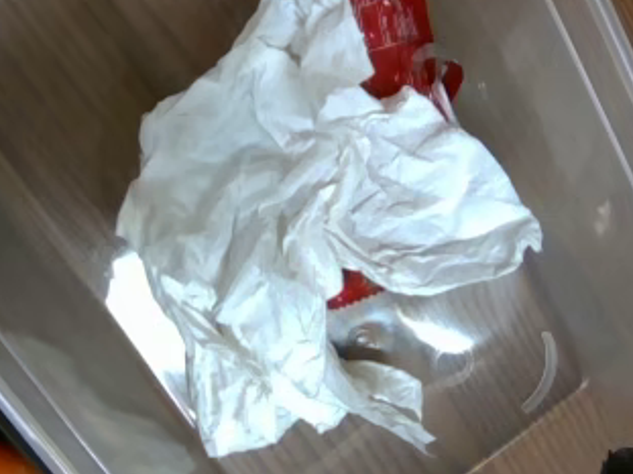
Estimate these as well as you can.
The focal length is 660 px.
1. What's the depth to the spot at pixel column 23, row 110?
~23.7 cm
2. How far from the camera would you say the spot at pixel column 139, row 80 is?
~24.5 cm
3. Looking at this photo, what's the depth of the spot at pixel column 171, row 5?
~24.4 cm
